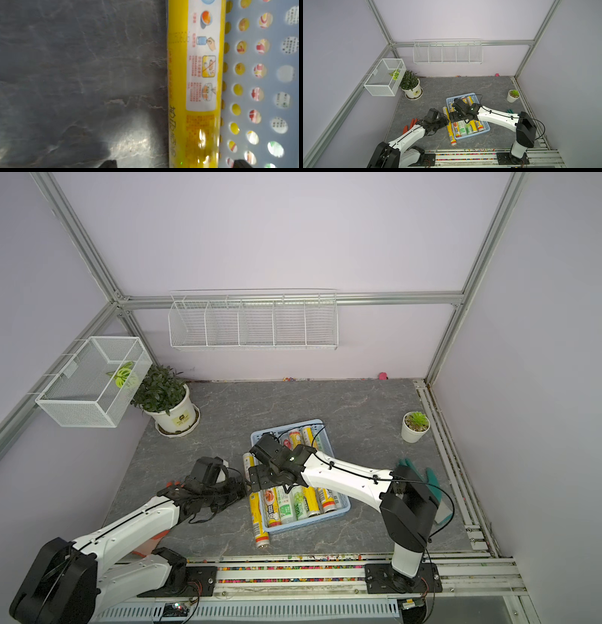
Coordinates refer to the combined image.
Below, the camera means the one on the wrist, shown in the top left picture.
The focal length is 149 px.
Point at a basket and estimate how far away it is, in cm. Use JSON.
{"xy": [274, 58], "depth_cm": 8.8}
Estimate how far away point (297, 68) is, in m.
0.078
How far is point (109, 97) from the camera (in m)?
0.100
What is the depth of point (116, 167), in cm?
10.4
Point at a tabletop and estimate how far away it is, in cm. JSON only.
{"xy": [50, 67], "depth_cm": 8.1}
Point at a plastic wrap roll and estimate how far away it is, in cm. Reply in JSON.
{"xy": [194, 113], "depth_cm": 9.5}
